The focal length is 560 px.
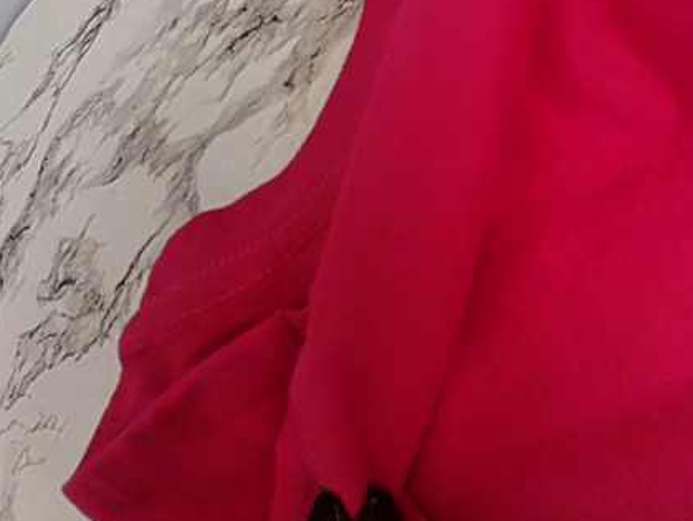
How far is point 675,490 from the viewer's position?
0.251 feet

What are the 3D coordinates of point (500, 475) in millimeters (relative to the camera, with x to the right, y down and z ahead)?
(26, 37, 89)

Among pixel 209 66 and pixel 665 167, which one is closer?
pixel 665 167

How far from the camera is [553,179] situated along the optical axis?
97 mm

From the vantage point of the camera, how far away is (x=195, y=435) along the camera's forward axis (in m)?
0.114

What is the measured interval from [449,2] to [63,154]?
0.499 feet

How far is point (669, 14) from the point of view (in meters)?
0.093

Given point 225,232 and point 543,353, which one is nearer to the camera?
point 543,353

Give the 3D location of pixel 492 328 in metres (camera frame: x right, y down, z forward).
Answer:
(0.026, 0.012, 0.096)

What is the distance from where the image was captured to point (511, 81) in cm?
9.5

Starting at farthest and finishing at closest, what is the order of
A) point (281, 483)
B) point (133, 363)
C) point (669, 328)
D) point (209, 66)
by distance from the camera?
point (209, 66) > point (133, 363) > point (281, 483) > point (669, 328)

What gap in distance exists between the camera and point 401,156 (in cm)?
9.4

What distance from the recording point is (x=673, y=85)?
91mm

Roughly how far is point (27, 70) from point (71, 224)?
0.321 ft

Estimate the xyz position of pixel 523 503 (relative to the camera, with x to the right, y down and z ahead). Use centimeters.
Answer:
(3.0, 4.2, 8.6)

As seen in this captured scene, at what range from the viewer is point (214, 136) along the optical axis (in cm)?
15.6

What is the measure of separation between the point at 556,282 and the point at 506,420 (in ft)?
0.084

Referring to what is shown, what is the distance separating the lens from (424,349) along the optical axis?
9.4 cm

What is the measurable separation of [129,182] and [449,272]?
0.114 m

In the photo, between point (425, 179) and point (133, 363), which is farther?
point (133, 363)

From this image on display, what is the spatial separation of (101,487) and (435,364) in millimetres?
87

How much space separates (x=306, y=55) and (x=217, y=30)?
3.9 centimetres

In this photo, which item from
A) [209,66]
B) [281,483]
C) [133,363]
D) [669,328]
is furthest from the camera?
[209,66]
